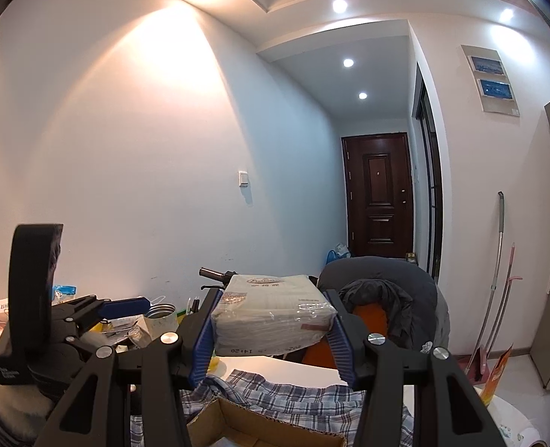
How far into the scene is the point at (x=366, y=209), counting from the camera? 385.6 cm
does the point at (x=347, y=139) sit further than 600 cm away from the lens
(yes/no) No
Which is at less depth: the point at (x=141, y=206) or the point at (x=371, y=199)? The point at (x=141, y=206)
